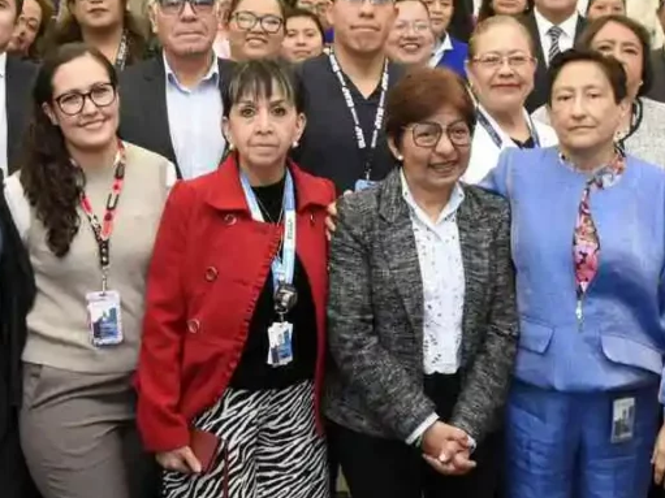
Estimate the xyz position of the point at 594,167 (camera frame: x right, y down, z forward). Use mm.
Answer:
(611, -192, 2553)

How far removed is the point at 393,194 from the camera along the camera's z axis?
2494 mm

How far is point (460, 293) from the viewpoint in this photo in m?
2.47

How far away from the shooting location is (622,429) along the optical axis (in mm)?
2533

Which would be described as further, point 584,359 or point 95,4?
point 95,4

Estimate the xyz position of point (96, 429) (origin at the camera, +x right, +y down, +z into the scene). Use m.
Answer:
(-0.55, 0.43, 2.52)

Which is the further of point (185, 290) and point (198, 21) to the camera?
point (198, 21)

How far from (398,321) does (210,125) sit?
100cm

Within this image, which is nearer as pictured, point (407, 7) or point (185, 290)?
point (185, 290)

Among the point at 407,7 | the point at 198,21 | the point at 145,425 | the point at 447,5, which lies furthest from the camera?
the point at 447,5

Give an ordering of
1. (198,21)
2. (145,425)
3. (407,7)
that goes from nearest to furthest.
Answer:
(145,425), (198,21), (407,7)

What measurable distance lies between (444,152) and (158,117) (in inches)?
40.1

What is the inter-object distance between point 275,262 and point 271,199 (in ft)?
0.53

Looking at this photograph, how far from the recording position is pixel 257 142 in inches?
95.9

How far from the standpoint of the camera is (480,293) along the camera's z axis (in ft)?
8.11

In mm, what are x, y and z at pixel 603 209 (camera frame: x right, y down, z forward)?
(618, -90, 2504)

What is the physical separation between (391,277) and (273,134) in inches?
16.5

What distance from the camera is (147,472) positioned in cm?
264

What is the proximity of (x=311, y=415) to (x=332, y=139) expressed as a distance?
842 mm

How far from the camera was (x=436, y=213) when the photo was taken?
251cm

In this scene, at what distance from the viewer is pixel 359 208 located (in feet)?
8.15

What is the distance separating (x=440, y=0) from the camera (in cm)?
495

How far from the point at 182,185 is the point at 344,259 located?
16.1 inches
